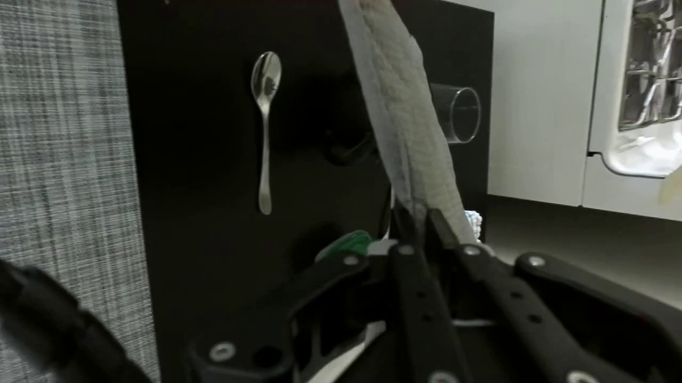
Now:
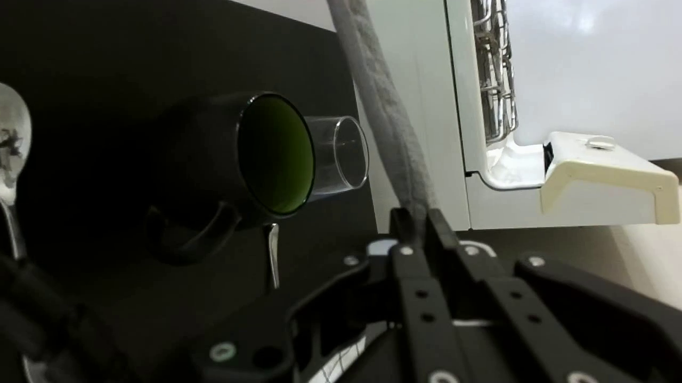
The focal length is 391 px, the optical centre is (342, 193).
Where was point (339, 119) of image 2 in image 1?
[459, 89]
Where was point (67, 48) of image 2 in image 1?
[300, 30]
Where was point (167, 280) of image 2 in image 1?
[327, 177]
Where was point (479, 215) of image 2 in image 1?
[591, 194]
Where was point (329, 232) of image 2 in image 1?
hidden
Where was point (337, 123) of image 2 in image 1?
[457, 92]
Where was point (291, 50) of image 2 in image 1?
[440, 27]
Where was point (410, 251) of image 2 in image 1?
on the gripper
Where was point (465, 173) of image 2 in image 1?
[588, 153]
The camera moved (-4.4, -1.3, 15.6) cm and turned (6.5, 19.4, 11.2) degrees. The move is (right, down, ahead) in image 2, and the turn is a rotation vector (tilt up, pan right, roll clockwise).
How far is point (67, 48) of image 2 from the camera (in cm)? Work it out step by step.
Same point in image 1: (300, 30)
Lens distortion: small
Without the rotation = (300, 30) rotated by (-6.5, -19.4, -11.2) degrees = (130, 90)
Parallax in x = 130 − 67 = 63 px
Pixels from centre = 130 − 342 = -212 px
Depth = (focal length × move right − pixels from centre × move ahead) ÷ parallax = (391 × (-4.4) − (-212) × 15.6) ÷ 63 = (-1720.4 − (-3307.2)) ÷ 63 = 1586.8 ÷ 63 = 25.2 cm
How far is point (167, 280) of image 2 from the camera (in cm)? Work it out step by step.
Same point in image 1: (327, 177)
Lens distortion: small
Without the rotation = (327, 177) rotated by (-6.5, -19.4, -11.2) degrees = (189, 239)
Parallax in y = 239 − 280 = -41 px
Pixels from centre = 239 − 193 = 46 px
Depth = (focal length × move down − pixels from centre × move ahead) ÷ parallax = (391 × (-1.3) − 46 × 15.6) ÷ (-41) = (-508.3 − 717.6) ÷ (-41) = -1225.9 ÷ (-41) = 29.9 cm
